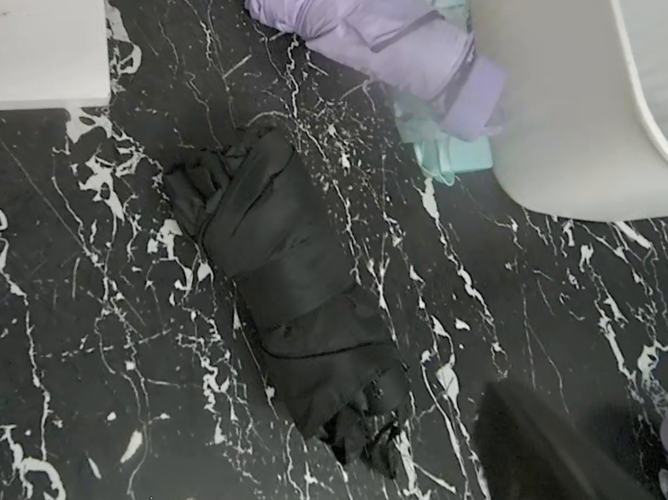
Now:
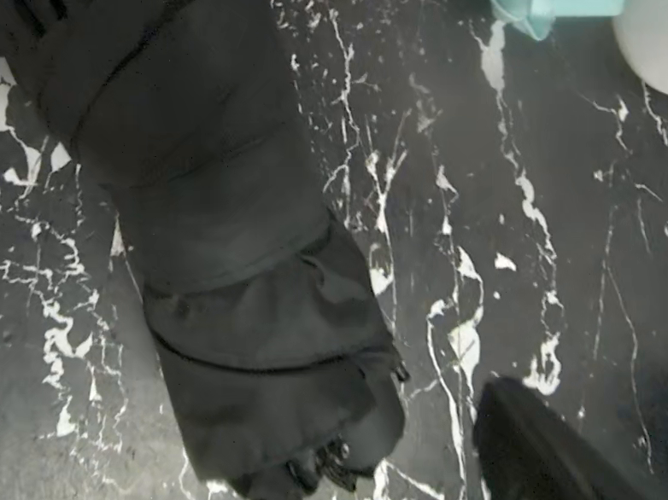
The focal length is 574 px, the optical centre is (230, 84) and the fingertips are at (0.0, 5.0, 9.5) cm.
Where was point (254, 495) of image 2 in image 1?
[338, 436]
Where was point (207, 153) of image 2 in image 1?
[291, 245]
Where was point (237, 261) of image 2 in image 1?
[311, 298]
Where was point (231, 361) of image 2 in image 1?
[316, 350]
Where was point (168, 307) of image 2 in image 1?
[279, 333]
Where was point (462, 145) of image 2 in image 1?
[421, 252]
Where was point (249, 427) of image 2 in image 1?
[330, 386]
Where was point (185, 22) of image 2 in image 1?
[278, 185]
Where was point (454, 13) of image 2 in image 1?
[401, 175]
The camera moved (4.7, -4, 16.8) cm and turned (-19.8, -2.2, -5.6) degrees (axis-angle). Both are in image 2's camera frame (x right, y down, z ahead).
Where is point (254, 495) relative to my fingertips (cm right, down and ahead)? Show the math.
In image 1: (338, 436)
Lens distortion: small
Corrected for the turn = (338, 436) rotated by (19.8, 2.2, 5.6) degrees = (324, 213)
Disparity in y = 213 - 495 = -282 px
Pixels from centre = 213 - 84 = 129 px
Depth = (focal length * move down - pixels from centre * move ahead) / disparity = (574 * (-4) - 129 * 16.8) / (-282) = (-2296 - 2167.2) / (-282) = -4463.2 / (-282) = 15.8 cm
Right of the camera: about 0.7 cm
Down from the camera: about 10.6 cm
Offset = (right, down, depth) - fingertips = (0.7, 10.6, 15.8) - (0.0, 5.0, 9.5) = (0.7, 5.6, 6.3) cm
Between the fingers? no
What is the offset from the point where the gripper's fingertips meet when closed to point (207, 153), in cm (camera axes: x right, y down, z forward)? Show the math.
In image 1: (291, 245)
Lens distortion: small, but non-square pixels can throw off triangulation
Estimated depth: about 14.4 cm
Right of the camera = (x - centre x) * depth / focal length = (207 - 230) * 14.4 / 574 = -0.6 cm
Down from the camera = (y - centre y) * depth / focal length = (153 - 84) * 14.4 / 574 = 1.7 cm
Offset = (right, down, depth) - fingertips = (-0.6, 1.7, 14.4) - (0.0, 5.0, 9.5) = (-0.6, -3.3, 4.9) cm
Between the fingers? no
